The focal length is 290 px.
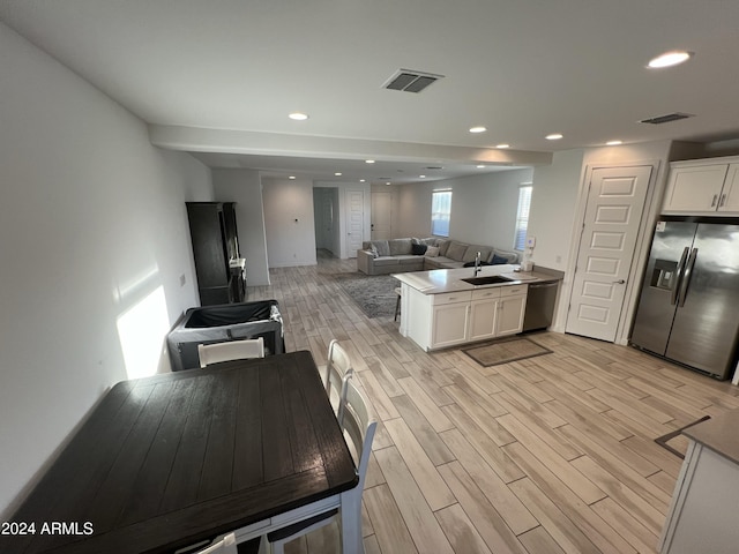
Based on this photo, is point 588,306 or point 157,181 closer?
point 157,181

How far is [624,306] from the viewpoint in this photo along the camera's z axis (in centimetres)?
368

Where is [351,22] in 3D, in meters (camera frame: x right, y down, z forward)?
(-0.07, -0.97, 1.10)

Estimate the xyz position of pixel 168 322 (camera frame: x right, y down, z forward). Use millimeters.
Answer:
(-1796, 406, 2572)

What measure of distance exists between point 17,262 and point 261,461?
3.89ft

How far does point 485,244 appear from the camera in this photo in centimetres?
690

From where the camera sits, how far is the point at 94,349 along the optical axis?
4.87ft

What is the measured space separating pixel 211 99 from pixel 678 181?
4.64 meters

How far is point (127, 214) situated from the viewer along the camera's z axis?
6.37 feet

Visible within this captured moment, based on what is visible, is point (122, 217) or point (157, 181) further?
point (157, 181)

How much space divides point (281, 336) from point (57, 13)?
7.80ft

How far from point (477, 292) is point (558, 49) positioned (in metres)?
2.73

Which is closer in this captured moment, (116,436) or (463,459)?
(116,436)

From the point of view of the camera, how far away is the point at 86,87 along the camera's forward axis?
1.57 metres

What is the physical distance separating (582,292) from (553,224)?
1.02m

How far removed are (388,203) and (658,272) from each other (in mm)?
8291

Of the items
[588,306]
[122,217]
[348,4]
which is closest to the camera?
[348,4]

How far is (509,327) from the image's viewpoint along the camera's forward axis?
3990mm

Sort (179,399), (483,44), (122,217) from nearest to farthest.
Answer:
1. (483,44)
2. (179,399)
3. (122,217)

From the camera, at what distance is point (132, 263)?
1.95 meters

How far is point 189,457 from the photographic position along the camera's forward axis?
1.20 m

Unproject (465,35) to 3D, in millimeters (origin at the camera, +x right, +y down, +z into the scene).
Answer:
(390, -979, 1168)

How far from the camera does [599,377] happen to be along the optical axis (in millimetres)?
3088
